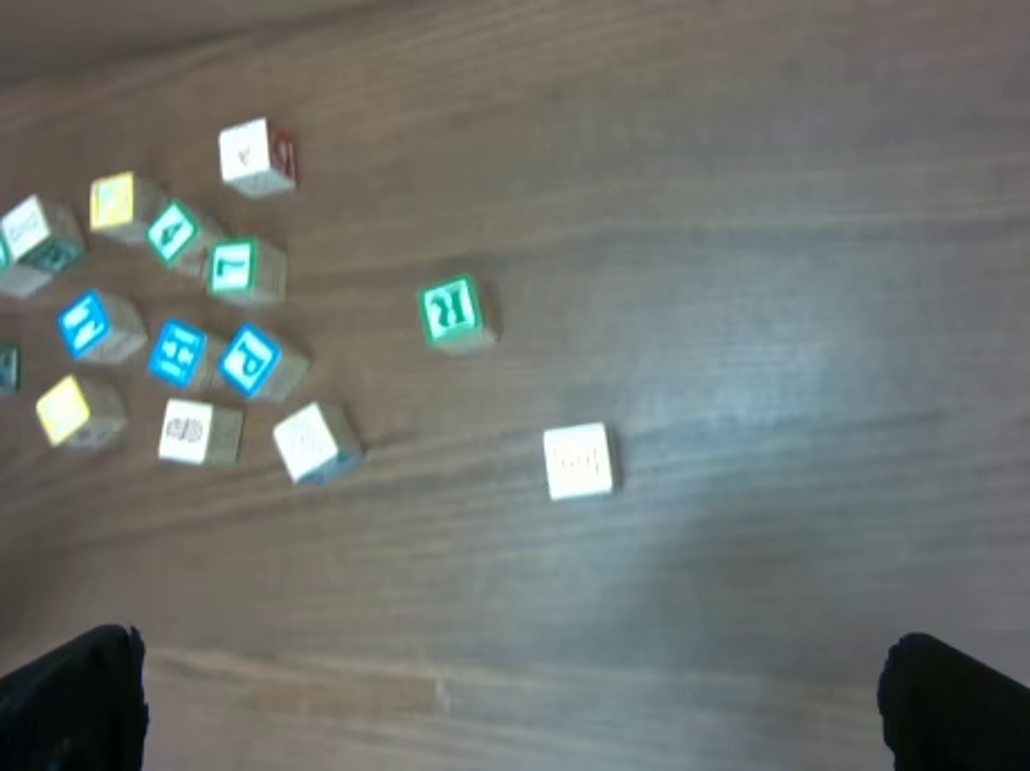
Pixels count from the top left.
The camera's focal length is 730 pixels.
I'd like to know the width of the white cube at (576, 446). [cm]
About 2.9 cm
How much is the width of the pale patterned cube at (318, 441) in cm?
About 3.8 cm
Distance, the white cube at (576, 446) to the pale patterned cube at (318, 441) in cm?
About 13.5 cm
